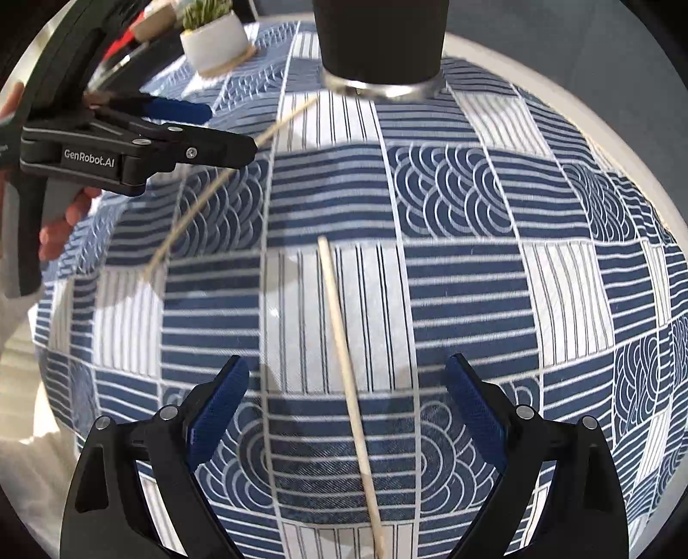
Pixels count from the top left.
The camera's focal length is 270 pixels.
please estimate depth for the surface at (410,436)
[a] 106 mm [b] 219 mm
a
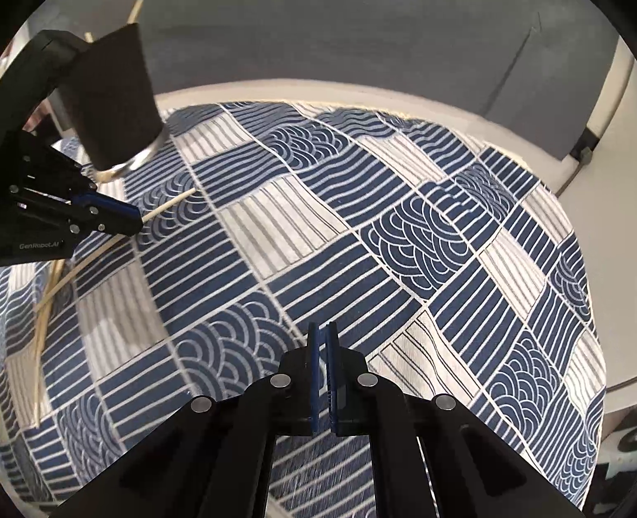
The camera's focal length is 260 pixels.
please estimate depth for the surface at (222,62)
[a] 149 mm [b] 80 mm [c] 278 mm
c
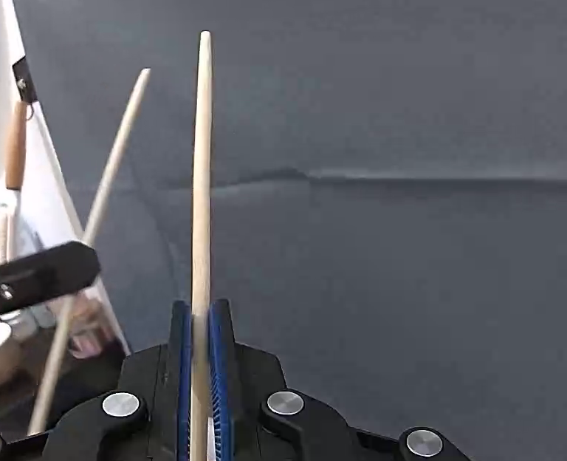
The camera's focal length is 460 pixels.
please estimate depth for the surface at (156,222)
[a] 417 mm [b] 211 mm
a
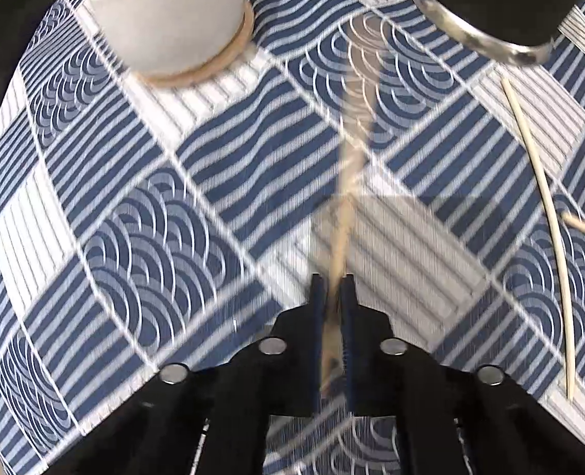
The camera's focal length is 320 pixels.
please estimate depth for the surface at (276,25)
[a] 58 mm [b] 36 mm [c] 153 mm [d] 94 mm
c
